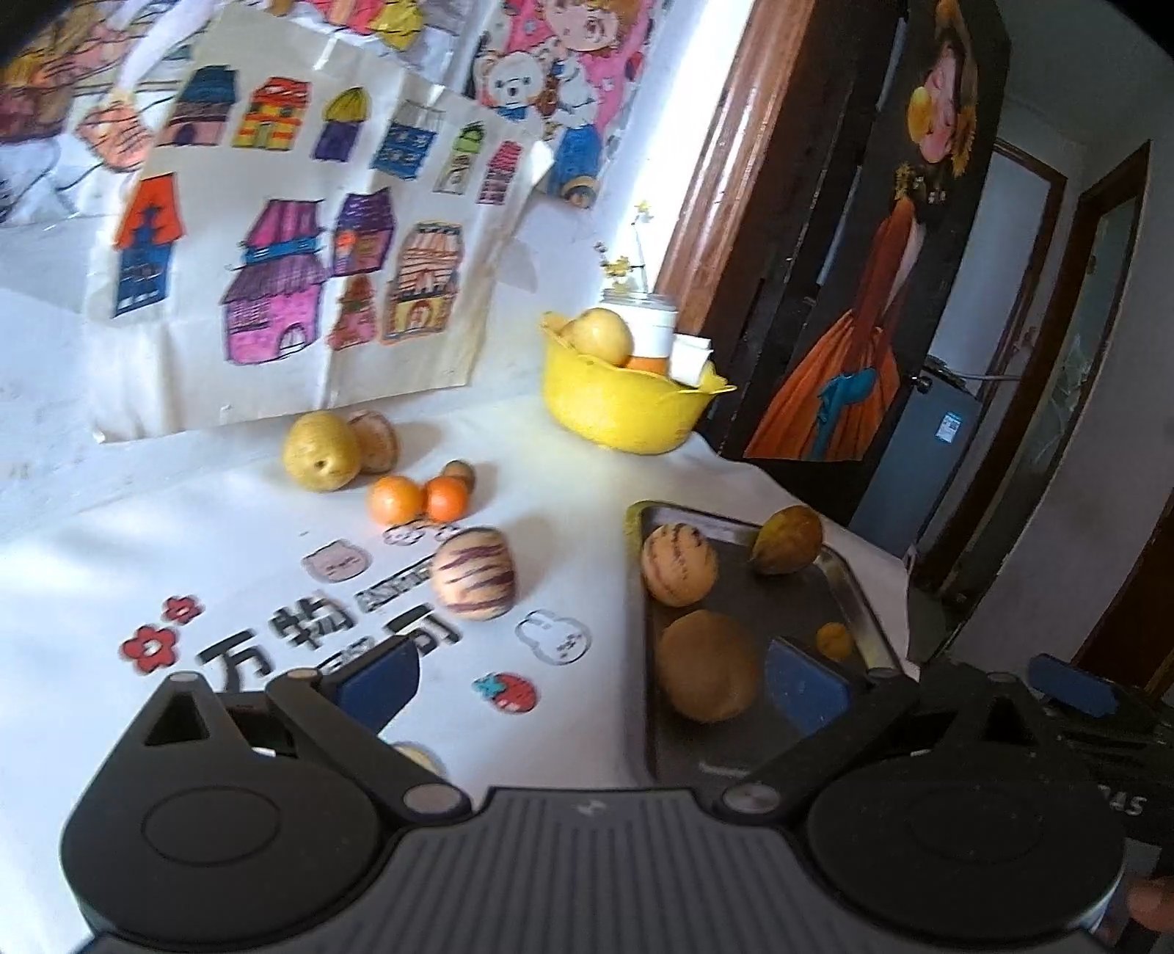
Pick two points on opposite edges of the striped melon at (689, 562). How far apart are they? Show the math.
True size ≈ 4.9 cm
Edges: (642, 570), (716, 559)
Apparent size = √((716 - 642)² + (570 - 559)²) = 75 px
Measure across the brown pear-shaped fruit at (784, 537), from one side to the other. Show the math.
True size ≈ 5.0 cm
Edges: (774, 513), (798, 570)
Apparent size = √((798 - 774)² + (570 - 513)²) = 62 px
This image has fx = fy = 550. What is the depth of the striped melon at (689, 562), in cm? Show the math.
Depth = focal length · true size / apparent size = 550 · 4.9 / 75 = 35.9 cm
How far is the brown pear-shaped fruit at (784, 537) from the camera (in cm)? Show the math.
Depth = focal length · true size / apparent size = 550 · 5.0 / 62 = 44.4 cm
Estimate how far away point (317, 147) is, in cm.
25.2
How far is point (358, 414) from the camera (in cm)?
37.4
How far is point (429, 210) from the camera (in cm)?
37.2
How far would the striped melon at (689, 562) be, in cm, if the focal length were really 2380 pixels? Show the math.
Depth = focal length · true size / apparent size = 2380 · 4.9 / 75 = 155.5 cm
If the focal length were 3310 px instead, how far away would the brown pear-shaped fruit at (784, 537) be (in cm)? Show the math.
Depth = focal length · true size / apparent size = 3310 · 5.0 / 62 = 266.9 cm
